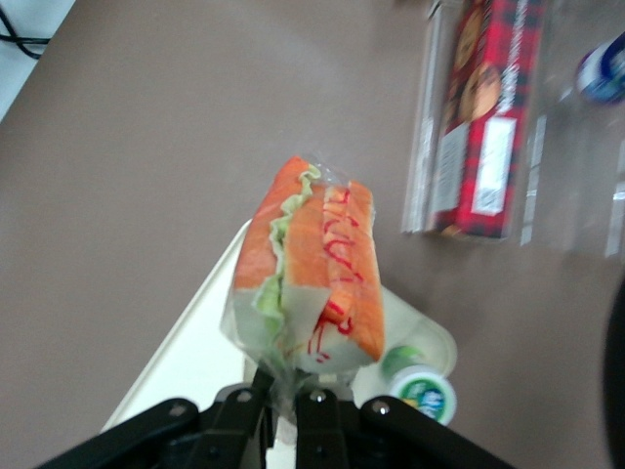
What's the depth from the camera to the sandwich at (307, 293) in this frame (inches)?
roughly 4.7 in
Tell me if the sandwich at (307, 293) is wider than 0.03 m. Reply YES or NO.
YES
